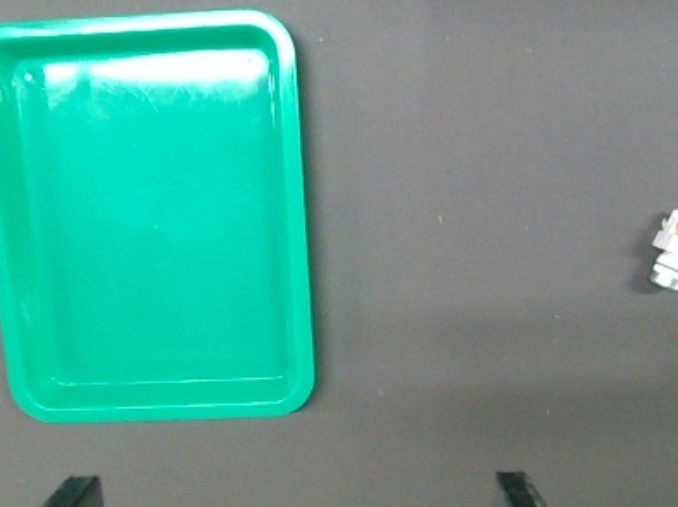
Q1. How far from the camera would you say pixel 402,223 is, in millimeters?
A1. The camera is separated from pixel 402,223 by 565 millimeters.

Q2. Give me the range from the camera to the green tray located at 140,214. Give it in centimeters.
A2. In this image, the depth of the green tray located at 140,214 is roughly 57.3 centimeters.

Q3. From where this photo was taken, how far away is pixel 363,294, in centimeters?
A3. The camera sees pixel 363,294 at a depth of 57.7 centimeters.

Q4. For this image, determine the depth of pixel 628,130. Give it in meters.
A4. From where the picture was taken, pixel 628,130 is about 0.545 meters away.

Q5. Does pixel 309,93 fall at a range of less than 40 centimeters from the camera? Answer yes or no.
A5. No

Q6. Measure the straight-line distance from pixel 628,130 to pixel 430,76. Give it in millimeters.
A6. The direct distance between pixel 628,130 and pixel 430,76 works out to 168 millimeters.

